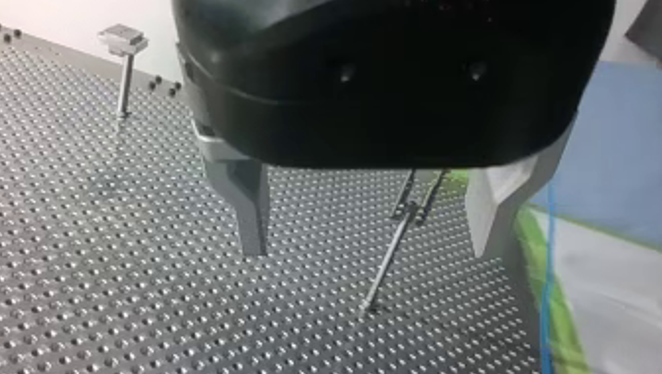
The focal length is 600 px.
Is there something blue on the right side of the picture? Yes, there is a blue area and a blue cable on the right.
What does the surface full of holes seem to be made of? Grey metal
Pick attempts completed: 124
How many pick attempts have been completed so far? So far, 124 pick attempts have been completed.
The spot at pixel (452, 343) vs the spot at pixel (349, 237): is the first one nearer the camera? Yep.
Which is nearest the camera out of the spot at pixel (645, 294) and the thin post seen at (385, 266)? The thin post seen at (385, 266).
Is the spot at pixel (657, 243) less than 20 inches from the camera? Nope.
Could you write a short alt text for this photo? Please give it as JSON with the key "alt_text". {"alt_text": "A black robot gripper with two pale fingers above a metal table covered in rows of holes, with thin metal posts standing on it"}
